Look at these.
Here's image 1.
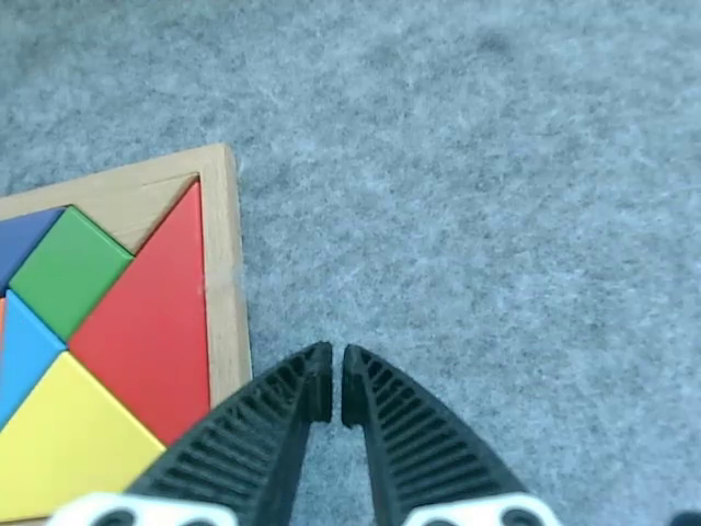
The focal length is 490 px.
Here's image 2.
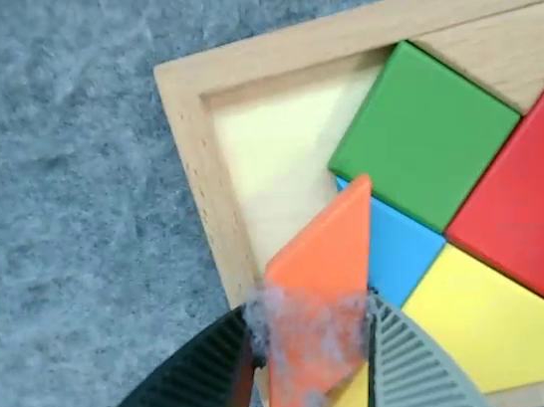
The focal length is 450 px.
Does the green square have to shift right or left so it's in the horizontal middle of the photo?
left
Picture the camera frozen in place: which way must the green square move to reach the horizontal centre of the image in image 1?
right
